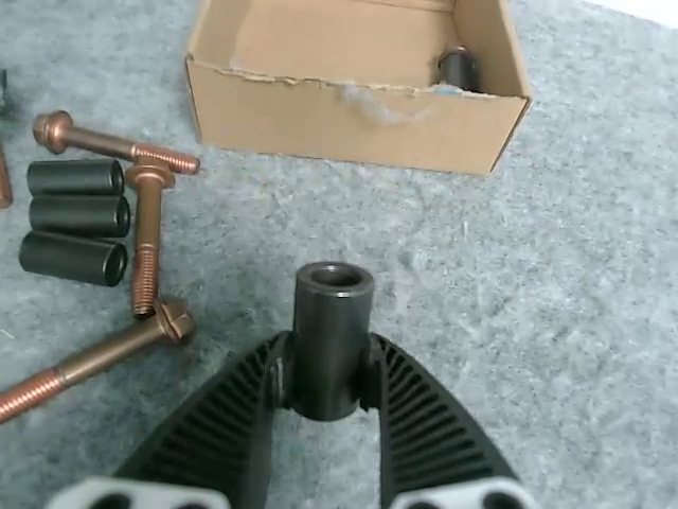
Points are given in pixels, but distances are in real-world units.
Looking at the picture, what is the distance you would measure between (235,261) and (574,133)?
213 mm

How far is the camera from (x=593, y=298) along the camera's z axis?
0.22 m

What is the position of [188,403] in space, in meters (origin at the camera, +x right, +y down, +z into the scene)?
(-0.033, 0.030, 0.097)

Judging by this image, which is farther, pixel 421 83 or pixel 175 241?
pixel 421 83

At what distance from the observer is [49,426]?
165 millimetres

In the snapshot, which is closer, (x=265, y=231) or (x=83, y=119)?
(x=265, y=231)

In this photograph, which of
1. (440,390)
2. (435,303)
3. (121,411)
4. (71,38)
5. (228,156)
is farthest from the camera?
(71,38)

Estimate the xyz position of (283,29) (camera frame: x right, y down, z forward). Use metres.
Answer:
(-0.043, -0.143, 0.303)

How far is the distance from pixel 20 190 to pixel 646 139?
34.0 centimetres

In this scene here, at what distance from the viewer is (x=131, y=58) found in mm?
271

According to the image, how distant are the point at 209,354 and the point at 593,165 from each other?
23.0 centimetres

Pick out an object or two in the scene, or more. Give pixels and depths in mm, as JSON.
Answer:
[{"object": "black sleeve", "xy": [334, 319], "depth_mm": 115}]

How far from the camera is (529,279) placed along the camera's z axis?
22.4cm

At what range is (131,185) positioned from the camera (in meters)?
0.22

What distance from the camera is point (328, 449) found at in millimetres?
173

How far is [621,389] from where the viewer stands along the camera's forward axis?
0.653 feet

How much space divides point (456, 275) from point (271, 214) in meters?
0.09

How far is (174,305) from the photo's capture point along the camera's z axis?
7.32 inches
